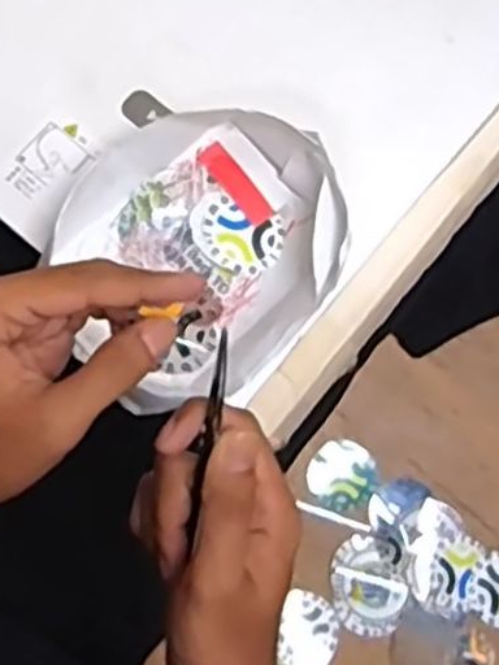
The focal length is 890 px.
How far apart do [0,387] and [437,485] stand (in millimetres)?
494

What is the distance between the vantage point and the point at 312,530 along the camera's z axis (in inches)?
29.28

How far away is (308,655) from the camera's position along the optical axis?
0.745m

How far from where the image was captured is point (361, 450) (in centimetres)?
76.0

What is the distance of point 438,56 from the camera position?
62.5cm

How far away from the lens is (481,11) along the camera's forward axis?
24.82 inches

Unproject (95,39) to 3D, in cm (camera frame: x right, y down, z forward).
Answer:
(-10.9, -20.7, 60.4)

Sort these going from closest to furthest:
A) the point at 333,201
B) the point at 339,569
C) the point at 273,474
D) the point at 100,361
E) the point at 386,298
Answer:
the point at 100,361
the point at 273,474
the point at 333,201
the point at 386,298
the point at 339,569

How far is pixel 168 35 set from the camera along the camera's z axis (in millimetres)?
614

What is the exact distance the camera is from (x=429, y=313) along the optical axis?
0.754m

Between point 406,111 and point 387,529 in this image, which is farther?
point 387,529

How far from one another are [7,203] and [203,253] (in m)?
0.137

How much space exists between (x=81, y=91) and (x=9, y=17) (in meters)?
0.075

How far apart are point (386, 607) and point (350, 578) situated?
0.034 meters

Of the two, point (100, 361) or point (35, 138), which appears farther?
point (35, 138)

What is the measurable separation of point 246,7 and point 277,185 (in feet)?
0.461

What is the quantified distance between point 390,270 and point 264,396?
0.120 metres

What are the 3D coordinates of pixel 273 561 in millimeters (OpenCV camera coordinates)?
(9, 97, 399)

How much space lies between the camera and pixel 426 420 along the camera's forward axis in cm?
76.7

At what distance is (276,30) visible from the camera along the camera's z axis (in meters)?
0.622

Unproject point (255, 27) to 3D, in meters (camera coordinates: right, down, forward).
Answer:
(0.005, -0.220, 0.621)

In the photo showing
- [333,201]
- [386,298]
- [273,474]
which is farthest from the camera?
[386,298]

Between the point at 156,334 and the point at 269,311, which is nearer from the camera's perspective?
the point at 156,334
